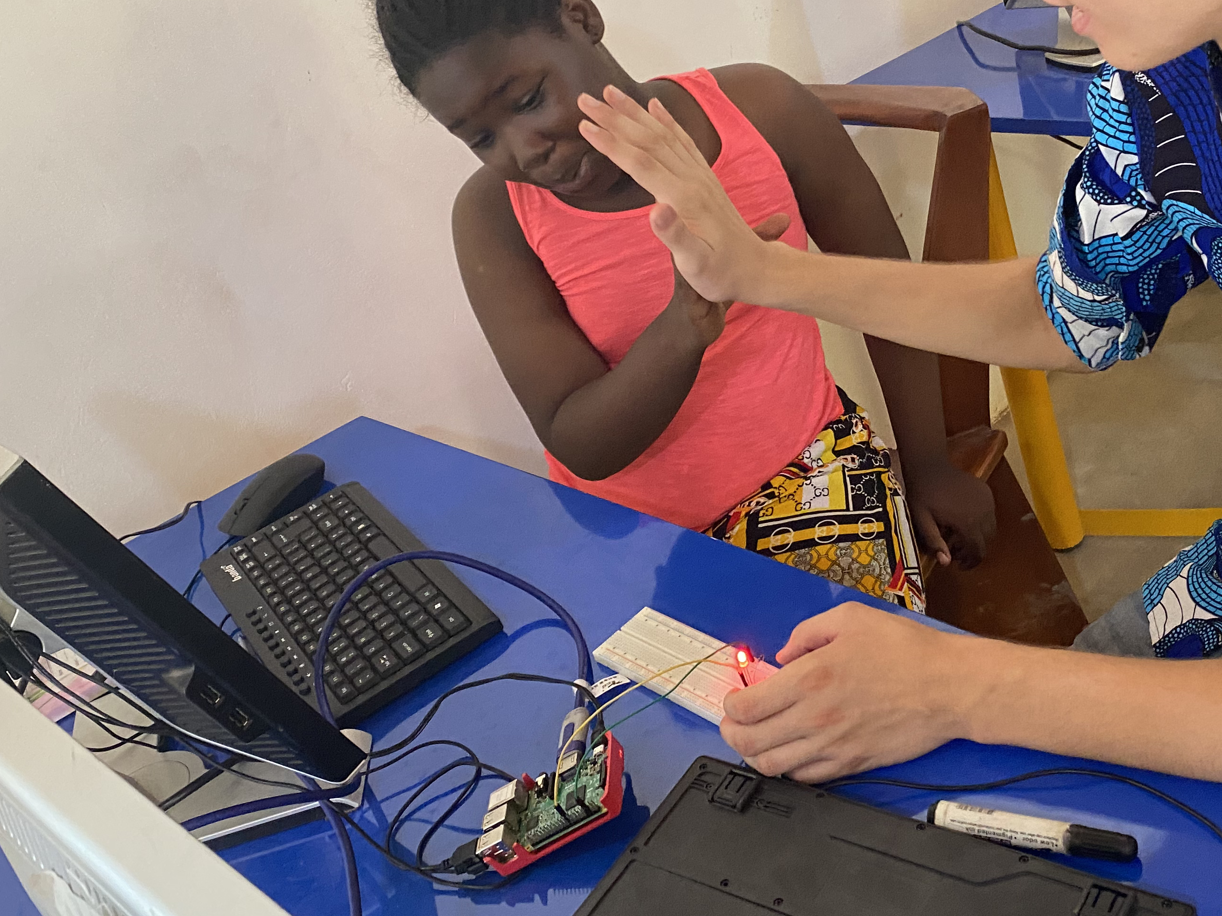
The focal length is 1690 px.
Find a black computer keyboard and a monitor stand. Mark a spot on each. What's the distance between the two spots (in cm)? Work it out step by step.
Black computer keyboard: at (376, 614), depth: about 119.4 cm
Monitor stand: at (210, 781), depth: about 108.6 cm
Offset in the image plane: about 12.3 cm
Depth offset = 119.4 - 108.6 = 10.8 cm
Straight-line distance = sqrt(offset in the image plane^2 + depth offset^2) = sqrt(12.3^2 + 10.8^2) = 16.4 cm
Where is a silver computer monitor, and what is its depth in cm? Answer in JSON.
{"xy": [74, 576], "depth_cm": 87.7}
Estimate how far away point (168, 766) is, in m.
1.107
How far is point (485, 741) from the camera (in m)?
1.075
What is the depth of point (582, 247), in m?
1.449
